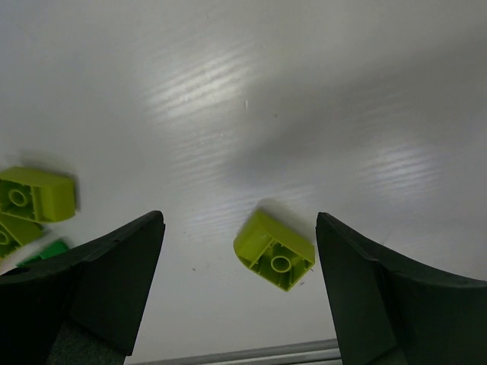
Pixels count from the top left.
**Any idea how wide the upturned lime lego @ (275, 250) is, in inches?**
It's about 1.5 inches across.

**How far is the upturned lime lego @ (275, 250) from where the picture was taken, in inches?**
Depth: 7.8 inches.

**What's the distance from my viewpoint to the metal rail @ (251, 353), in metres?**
The camera is 0.261 metres from the metal rail @ (251, 353).

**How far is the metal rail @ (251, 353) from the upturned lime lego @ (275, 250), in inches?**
It comes to 4.9 inches.

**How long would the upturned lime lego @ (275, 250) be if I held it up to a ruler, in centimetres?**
Best guess, 5.3 centimetres.

